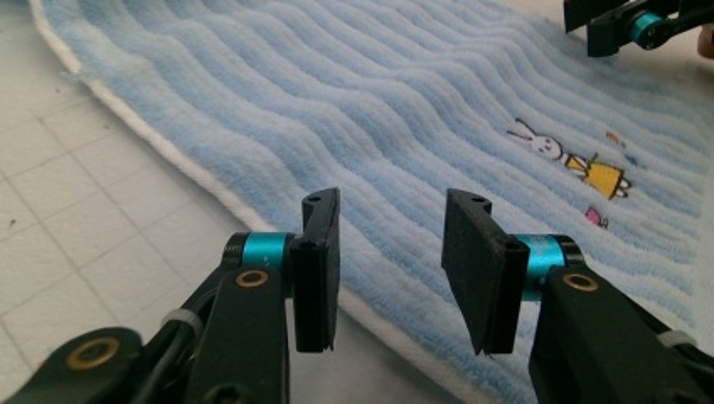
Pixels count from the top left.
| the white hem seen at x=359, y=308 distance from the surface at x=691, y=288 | 13.4 centimetres |
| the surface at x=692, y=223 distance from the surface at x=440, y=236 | 12.7 centimetres |
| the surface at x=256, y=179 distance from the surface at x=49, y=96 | 9.6 centimetres |
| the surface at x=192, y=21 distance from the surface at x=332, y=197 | 16.8 centimetres |
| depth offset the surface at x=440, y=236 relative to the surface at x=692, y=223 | -2.9 centimetres |
